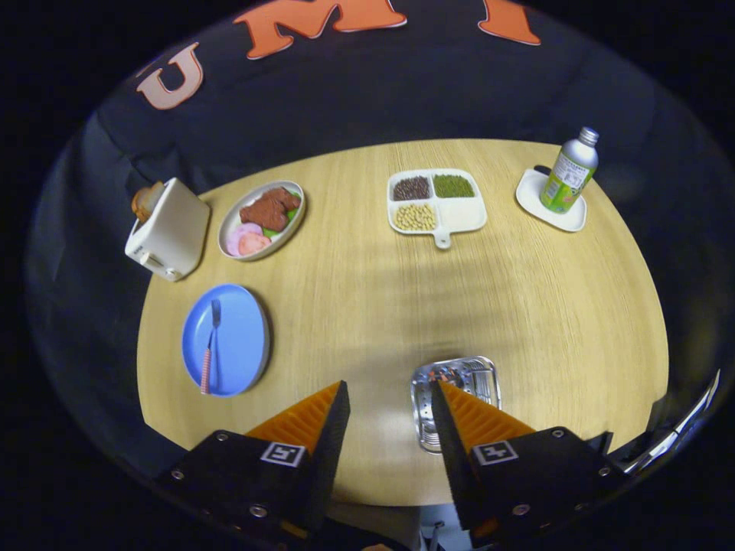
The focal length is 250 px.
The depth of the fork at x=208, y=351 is 32.0 centimetres.
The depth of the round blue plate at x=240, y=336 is 34.8 centimetres.
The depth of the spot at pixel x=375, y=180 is 44.4 centimetres.
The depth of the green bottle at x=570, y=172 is 22.4 centimetres.
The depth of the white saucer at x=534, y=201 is 33.1 centimetres.
